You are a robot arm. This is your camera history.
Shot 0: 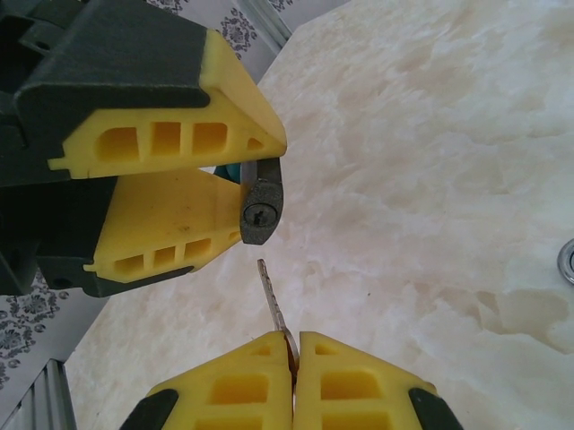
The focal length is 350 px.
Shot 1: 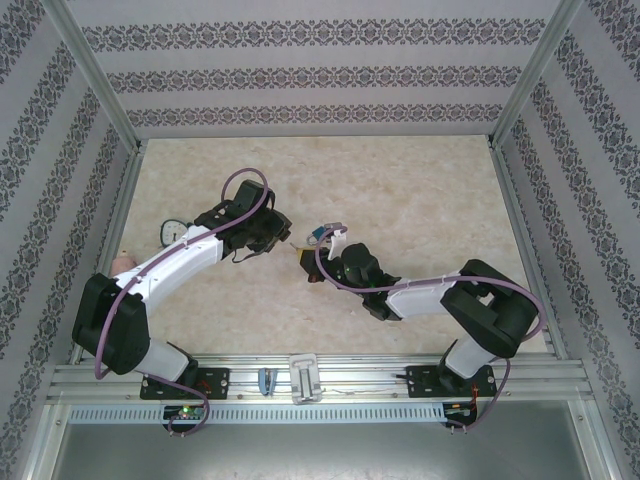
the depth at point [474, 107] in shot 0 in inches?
around 10.5 inches

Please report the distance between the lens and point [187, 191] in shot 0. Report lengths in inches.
around 5.3 inches

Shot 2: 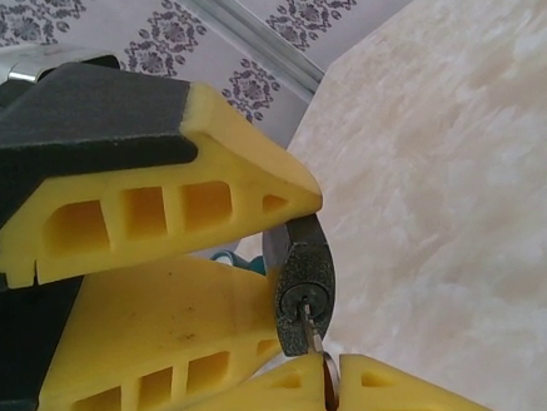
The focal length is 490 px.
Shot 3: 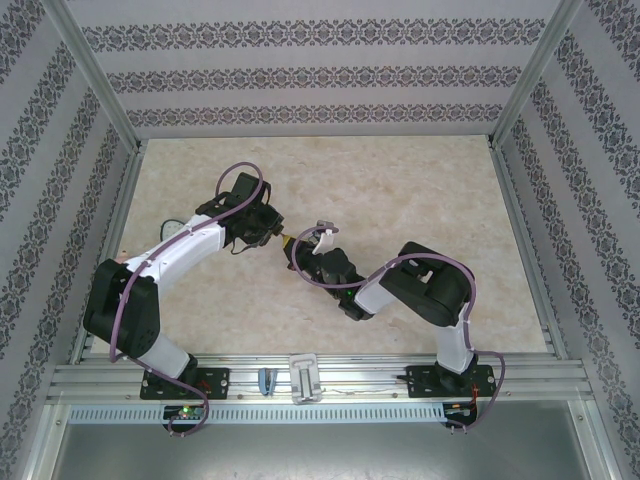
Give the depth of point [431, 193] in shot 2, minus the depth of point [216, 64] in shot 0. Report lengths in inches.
8.3 inches

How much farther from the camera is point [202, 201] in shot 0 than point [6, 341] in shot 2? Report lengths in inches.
0.9 inches

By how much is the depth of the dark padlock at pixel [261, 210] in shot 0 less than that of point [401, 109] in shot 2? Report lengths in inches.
11.7 inches

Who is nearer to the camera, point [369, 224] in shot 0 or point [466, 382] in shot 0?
point [466, 382] in shot 0

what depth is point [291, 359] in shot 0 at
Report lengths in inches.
around 3.0 inches

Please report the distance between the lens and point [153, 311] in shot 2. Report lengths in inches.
around 4.8 inches

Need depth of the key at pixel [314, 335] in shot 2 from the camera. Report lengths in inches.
around 4.3 inches

